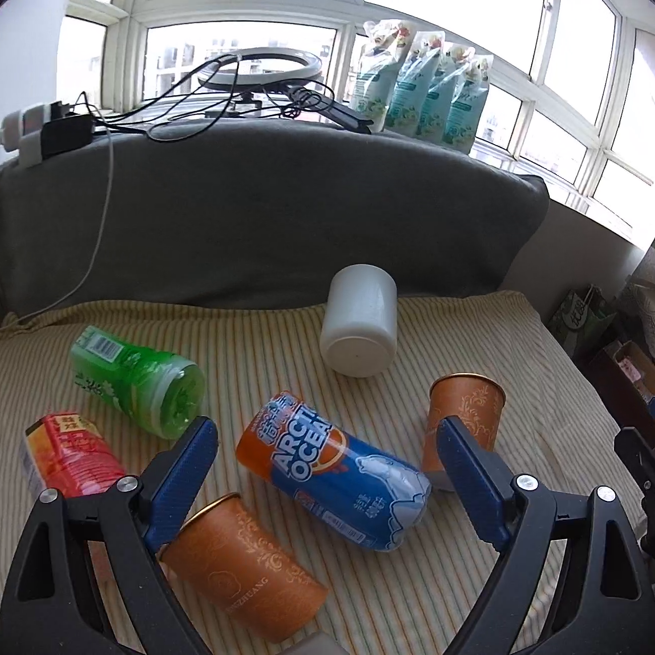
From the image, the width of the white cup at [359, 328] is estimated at 2.6 inches.
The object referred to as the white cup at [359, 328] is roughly 4.4 inches long.
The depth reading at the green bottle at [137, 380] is 7.4 inches.
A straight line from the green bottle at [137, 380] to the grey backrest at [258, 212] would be 8.3 inches long.
